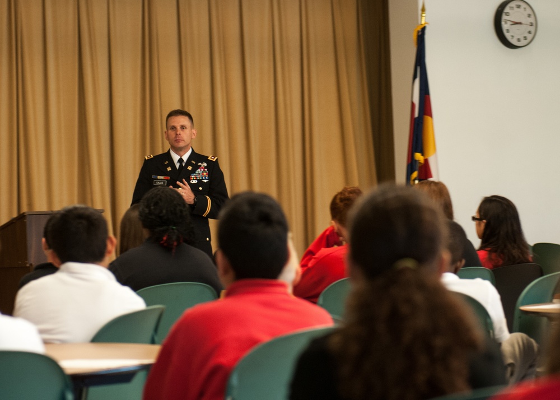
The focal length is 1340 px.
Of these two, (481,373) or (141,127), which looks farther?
(141,127)

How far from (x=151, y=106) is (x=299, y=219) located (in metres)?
1.99

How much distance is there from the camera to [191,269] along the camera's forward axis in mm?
6066

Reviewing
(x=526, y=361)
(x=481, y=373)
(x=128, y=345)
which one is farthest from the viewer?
(x=526, y=361)

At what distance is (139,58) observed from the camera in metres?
12.9

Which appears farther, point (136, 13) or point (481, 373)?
point (136, 13)

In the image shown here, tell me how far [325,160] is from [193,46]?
1.96 m

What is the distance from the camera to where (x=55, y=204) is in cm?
1236

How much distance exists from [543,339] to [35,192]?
6782 mm

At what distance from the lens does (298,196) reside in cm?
1387

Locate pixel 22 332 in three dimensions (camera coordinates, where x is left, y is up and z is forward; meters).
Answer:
(0.67, -0.35, 3.50)

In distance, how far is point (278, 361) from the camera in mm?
3035

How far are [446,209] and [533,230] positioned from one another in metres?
5.69

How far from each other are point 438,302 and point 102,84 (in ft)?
35.8

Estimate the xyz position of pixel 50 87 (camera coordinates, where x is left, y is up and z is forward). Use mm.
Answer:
(2096, 1031, 12286)

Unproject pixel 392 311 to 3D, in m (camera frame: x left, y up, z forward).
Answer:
(-0.17, -0.17, 2.00)

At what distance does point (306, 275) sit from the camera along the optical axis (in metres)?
6.40

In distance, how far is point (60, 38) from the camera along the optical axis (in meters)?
12.4

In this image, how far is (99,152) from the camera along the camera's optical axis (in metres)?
12.5

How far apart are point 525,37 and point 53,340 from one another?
9654mm

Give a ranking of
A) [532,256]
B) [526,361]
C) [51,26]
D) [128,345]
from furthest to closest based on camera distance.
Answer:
1. [51,26]
2. [532,256]
3. [526,361]
4. [128,345]

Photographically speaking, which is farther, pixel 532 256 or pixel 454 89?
pixel 454 89

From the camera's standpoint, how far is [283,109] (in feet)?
45.0
